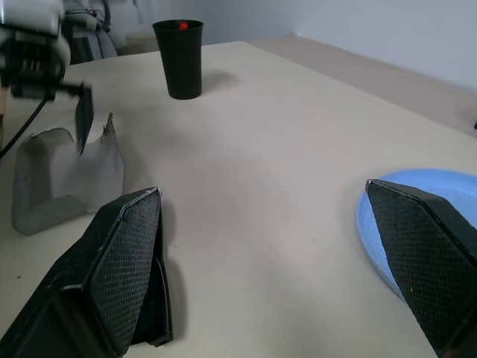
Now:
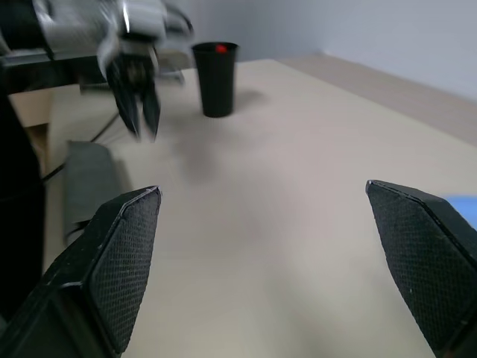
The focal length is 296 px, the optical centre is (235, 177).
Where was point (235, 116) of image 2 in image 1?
[204, 98]
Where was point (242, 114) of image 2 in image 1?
[212, 96]
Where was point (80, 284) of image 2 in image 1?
on the gripper
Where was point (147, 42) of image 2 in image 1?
moved
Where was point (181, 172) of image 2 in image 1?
[145, 156]
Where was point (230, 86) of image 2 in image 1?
[197, 66]
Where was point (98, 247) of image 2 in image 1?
on the gripper
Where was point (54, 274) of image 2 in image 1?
on the gripper
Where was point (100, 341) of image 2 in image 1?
on the gripper
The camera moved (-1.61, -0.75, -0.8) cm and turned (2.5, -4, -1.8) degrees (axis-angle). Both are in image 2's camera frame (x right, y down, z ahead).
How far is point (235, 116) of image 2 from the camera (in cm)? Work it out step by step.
In image 1: (204, 98)
Lens distortion: small
With the camera's turn undone = (204, 98) rotated by (-2.5, 4, 1.8) degrees = (227, 111)
Shift in x = 227 - 235 = -8 px, too small to triangulate
Depth by eye ≈ 53.7 cm
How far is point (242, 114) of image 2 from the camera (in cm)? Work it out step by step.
In image 1: (212, 96)
Lens distortion: small
With the camera's turn undone = (212, 96) rotated by (-2.5, 4, 1.8) degrees = (235, 110)
Shift in x = 235 - 242 = -7 px, too small to triangulate
Depth by eye ≈ 54.6 cm
